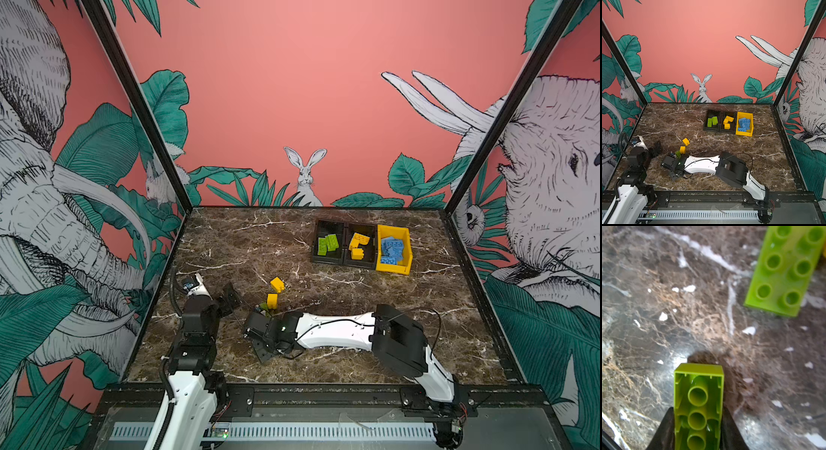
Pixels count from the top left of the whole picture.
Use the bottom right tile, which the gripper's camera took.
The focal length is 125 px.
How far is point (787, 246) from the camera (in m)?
0.073
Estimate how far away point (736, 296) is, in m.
0.092
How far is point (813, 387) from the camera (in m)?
0.087
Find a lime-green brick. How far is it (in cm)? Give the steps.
Position in the image: (698, 379)
Opposite edges: (674, 406), (722, 406)
Apparent size = 722 - 674 = 48 px
Actual size ~ 3.0 cm
Distance from the camera = focal length * actual size / apparent size = 125 * 3.0 / 48 = 7.8 cm
